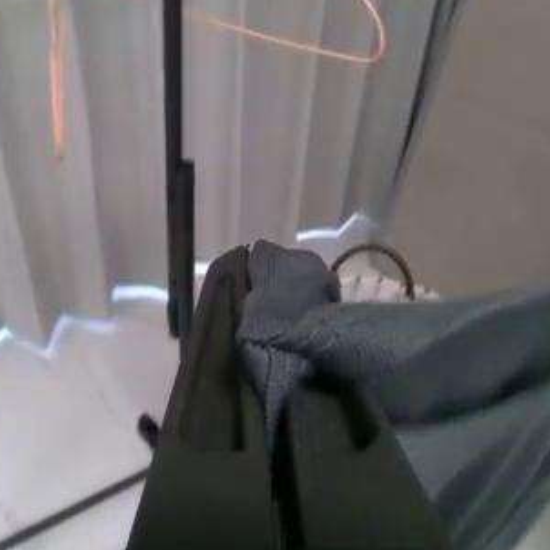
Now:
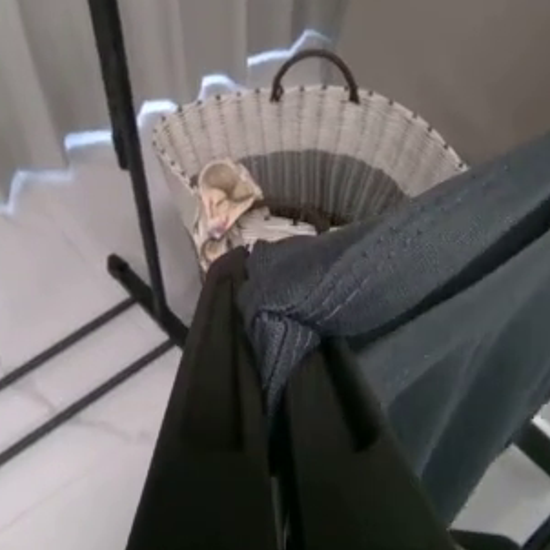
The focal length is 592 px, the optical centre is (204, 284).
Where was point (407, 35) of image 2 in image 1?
[456, 230]
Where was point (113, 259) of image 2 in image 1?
[144, 419]
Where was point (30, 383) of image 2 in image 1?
[39, 545]
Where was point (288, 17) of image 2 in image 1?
[341, 198]
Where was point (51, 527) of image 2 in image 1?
out of view
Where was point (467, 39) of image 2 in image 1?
[517, 241]
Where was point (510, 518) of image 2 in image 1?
out of view
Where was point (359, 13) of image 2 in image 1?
[410, 205]
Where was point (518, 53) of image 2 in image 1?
out of view
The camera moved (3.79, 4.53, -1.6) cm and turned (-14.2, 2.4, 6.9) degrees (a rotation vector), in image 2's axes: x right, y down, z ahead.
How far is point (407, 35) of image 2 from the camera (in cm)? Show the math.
Match in image 1: (456, 230)
Lens distortion: small
With the camera's turn undone = (456, 230) rotated by (14.2, -2.4, -6.9) degrees = (424, 47)
Shift in x = 424 − 407 = 17 px
Pixels from centre = 424 − 204 = 220 px
Depth = (focal length × move right − pixels from centre × move ahead) / shift = (592 × 3.79 − 220 × (-1.6)) / 17 = (2243.68 − (-352)) / 17 = 2595.68 / 17 = 152.7 cm
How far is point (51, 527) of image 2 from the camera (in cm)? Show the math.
Match in image 1: out of view, so can't triangulate
Estimated depth ≈ 103.3 cm
